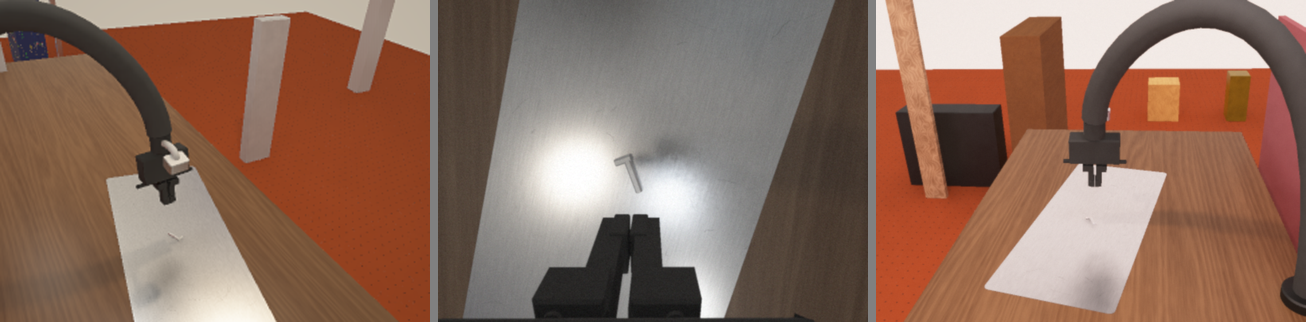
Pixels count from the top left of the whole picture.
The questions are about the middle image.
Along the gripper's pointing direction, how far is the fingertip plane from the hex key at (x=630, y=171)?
About 10.0 centimeters.
